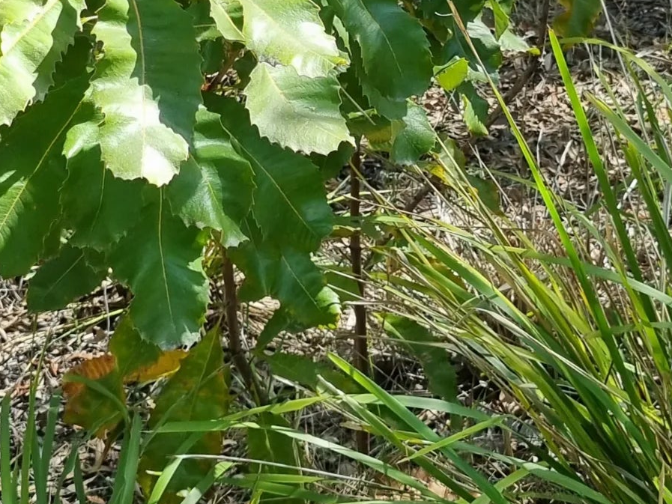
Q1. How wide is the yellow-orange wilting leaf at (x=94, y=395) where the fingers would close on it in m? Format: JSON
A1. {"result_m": 0.05}

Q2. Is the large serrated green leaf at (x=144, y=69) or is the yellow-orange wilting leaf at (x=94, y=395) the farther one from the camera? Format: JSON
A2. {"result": "yellow-orange wilting leaf"}

